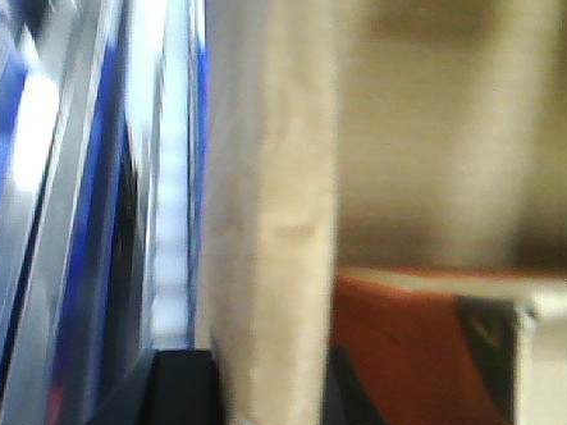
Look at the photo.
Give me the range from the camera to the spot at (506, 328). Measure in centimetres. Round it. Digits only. 12
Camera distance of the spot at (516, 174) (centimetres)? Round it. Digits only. 30
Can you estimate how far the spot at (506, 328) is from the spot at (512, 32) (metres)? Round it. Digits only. 0.23
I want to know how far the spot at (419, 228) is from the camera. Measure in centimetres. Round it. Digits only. 29
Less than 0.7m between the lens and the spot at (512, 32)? yes
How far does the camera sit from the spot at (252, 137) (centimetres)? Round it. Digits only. 9
